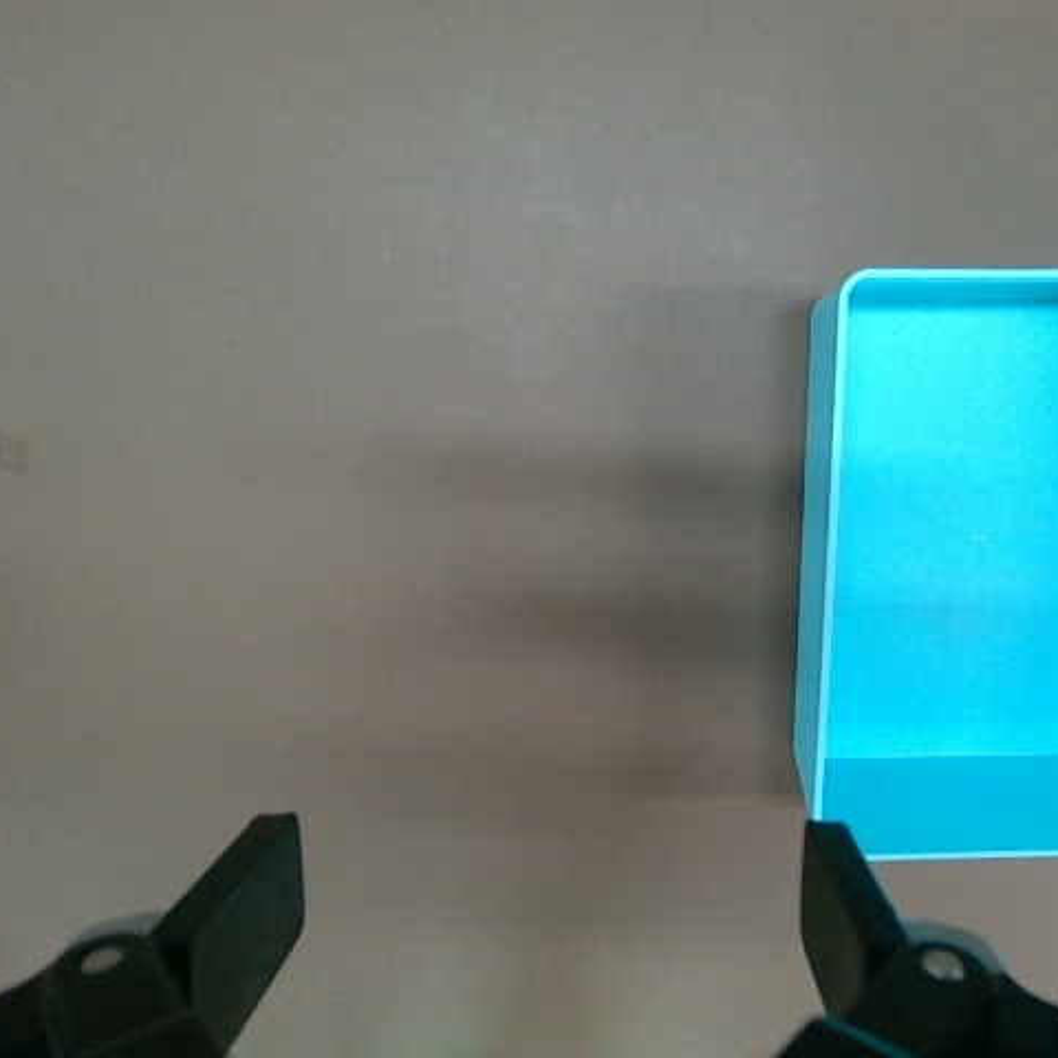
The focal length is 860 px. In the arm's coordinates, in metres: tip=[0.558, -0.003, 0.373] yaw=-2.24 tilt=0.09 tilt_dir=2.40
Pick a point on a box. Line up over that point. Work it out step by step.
Box: pixel (814, 554)
Going straight down, the gripper lands at: (596, 503)
Error right in the picture ≈ 0.125 m
Error up in the picture ≈ -0.021 m
Picture right, in the arm's axes = (cos(yaw), sin(yaw)) = (cos(-2.24), sin(-2.24)) = (-0.620, -0.784)
Picture up, in the arm's axes = (-sin(yaw), cos(yaw)) = (0.784, -0.620)
Move = error right × picture right + error up × picture up = 0.125 × (-0.620, -0.784) + (-0.021) × (0.784, -0.620) = (-0.094, -0.085) m
Goal = tip + move = (0.558, -0.003) + (-0.094, -0.085) = (0.464, -0.088) m
Distance to move = √((-0.094)² + (-0.085)²) = 0.127 m
Lined up to begin with (within 0.02 m)? 0.127 ≥ 0.02, so no
